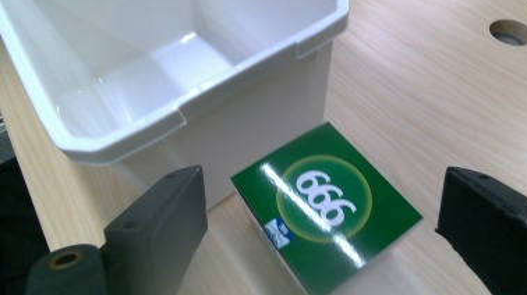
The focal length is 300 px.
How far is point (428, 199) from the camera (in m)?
0.25
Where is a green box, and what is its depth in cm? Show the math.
Location: (331, 213)
Edges: (280, 148), (369, 261)
Apparent size = sqrt((369 - 280)^2 + (261 - 148)^2) = 144 px
True size ≈ 8.2 cm
Depth = focal length * true size / apparent size = 300 * 8.2 / 144 = 17.1 cm
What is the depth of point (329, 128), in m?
0.20
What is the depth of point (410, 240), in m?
0.23
